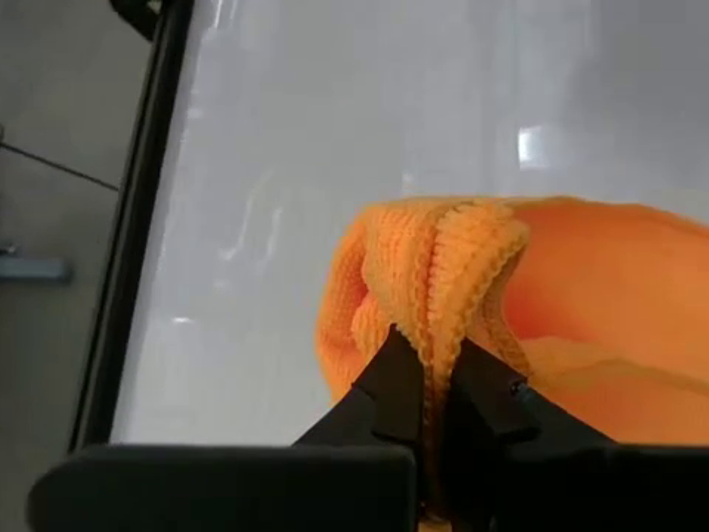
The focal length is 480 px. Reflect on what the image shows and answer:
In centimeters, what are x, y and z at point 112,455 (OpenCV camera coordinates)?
(-1.8, 1.4, 3.6)

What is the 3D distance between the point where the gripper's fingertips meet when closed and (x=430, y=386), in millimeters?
26

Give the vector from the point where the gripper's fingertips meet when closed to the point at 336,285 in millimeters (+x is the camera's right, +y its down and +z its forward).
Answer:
(-21, -15, 16)

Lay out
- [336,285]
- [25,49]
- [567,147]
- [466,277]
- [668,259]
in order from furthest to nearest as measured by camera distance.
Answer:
[25,49], [567,147], [668,259], [336,285], [466,277]

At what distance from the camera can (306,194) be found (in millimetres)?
319

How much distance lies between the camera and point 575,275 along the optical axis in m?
0.208

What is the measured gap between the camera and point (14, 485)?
1656 millimetres

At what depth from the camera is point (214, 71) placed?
390 millimetres

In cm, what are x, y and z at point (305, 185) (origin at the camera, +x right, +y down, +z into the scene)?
(-3.2, -5.3, 32.1)

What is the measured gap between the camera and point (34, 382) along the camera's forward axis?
5.720ft

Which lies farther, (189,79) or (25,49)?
(25,49)

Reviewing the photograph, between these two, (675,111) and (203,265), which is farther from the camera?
(203,265)

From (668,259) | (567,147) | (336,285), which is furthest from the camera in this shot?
(567,147)

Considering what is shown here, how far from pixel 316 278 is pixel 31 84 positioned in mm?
2601

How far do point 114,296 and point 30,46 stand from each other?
8.757 ft

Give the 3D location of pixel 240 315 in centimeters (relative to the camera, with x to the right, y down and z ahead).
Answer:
(-7.4, 3.2, 31.7)

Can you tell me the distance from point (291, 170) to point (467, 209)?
24.7 centimetres

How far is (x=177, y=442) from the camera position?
31.4 cm

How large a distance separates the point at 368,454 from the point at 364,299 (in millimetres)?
83

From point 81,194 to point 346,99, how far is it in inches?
74.92

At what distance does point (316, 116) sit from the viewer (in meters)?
0.331

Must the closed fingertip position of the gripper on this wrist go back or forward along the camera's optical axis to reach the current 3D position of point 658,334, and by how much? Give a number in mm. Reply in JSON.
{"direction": "forward", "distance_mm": 88}

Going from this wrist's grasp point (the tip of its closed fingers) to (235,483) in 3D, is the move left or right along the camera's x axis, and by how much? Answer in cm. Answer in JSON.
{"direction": "left", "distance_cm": 2.5}

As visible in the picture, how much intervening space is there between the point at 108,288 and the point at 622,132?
1.155ft

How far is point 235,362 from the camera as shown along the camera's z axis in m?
0.310

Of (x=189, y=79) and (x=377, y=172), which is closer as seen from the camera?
(x=377, y=172)

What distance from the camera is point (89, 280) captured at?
5.754 ft
